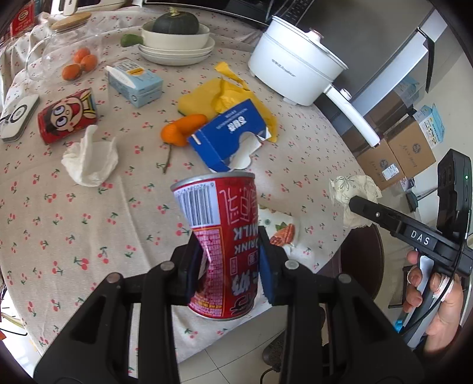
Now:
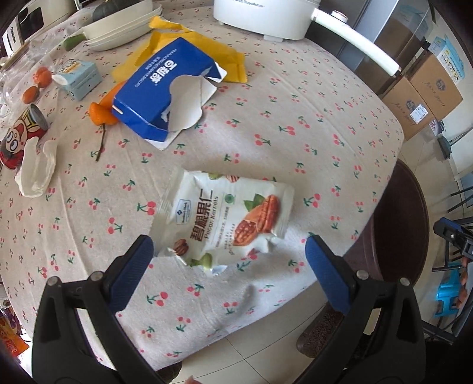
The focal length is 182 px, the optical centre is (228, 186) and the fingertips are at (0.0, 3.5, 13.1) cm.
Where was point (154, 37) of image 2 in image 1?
[222, 84]
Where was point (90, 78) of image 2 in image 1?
[154, 92]
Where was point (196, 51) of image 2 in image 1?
[257, 114]
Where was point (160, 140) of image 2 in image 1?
[220, 172]
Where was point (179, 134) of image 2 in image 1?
[232, 171]
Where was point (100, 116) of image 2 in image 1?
[176, 138]
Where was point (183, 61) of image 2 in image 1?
[250, 120]
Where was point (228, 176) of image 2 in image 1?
[270, 209]
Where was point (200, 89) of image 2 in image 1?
[251, 142]
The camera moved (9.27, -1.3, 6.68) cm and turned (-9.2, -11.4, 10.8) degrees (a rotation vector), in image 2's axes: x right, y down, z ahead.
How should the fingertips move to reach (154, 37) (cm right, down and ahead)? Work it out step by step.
In image 1: (222, 84)
Lens distortion: too large to triangulate
Estimated depth ≈ 15.2 cm
Right of the camera ≈ -9.0 cm
Down from the camera ≈ -18.1 cm
From the fingertips = (right, down, depth) - fingertips = (-9.0, -18.1, 15.2) - (0.0, 3.5, 13.1) = (-9.0, -21.6, 2.1) cm
Is that point where the fingertips would close? no
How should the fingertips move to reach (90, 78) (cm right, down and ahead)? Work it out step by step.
In image 1: (154, 92)
Lens distortion: too large to triangulate
Estimated depth ≈ 15.8 cm
Right of the camera ≈ -18.7 cm
Down from the camera ≈ -14.5 cm
From the fingertips = (right, down, depth) - fingertips = (-18.7, -14.5, 15.8) - (0.0, 3.5, 13.1) = (-18.7, -18.0, 2.7) cm
Is that point where the fingertips would close? no
